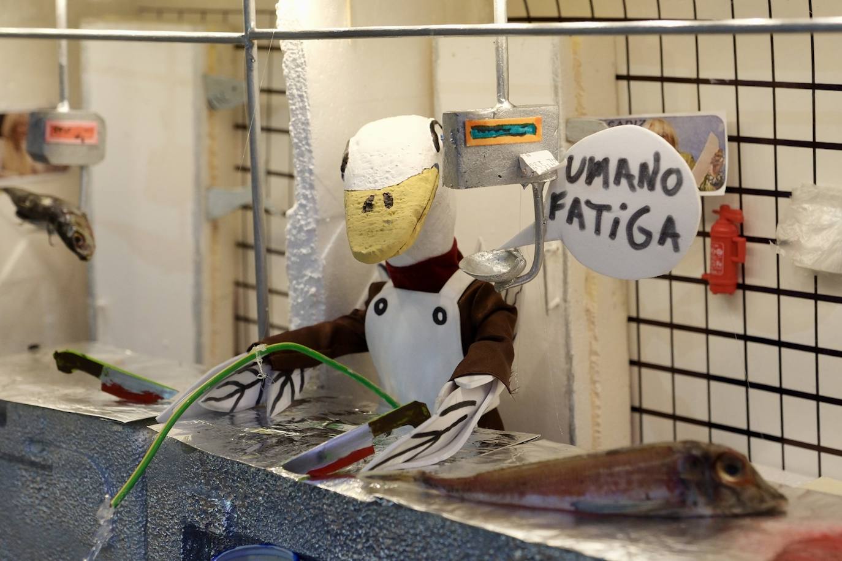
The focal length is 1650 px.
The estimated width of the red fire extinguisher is 2.4 cm.
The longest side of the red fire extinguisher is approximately 6.3 cm.
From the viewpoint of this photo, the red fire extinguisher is 118.3 cm away.
